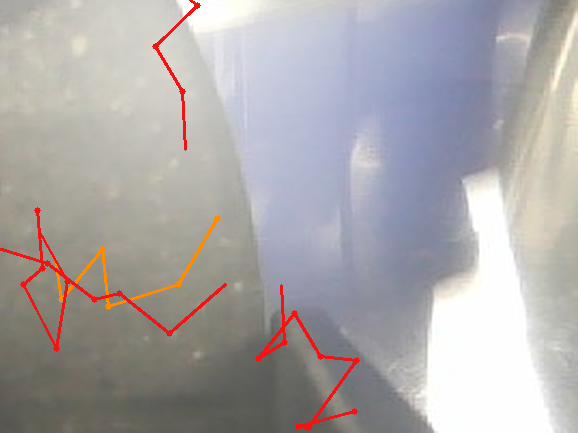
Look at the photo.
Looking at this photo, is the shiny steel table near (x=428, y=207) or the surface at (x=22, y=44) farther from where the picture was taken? shiny steel table near (x=428, y=207)
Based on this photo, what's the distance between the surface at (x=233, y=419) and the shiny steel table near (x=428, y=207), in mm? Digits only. 436
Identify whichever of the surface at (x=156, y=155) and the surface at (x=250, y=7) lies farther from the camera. surface at (x=250, y=7)
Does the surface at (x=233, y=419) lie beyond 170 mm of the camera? no
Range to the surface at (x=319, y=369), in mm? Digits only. 104
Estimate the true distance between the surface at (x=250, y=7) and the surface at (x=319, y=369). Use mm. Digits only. 591
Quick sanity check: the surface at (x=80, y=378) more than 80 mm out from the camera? yes
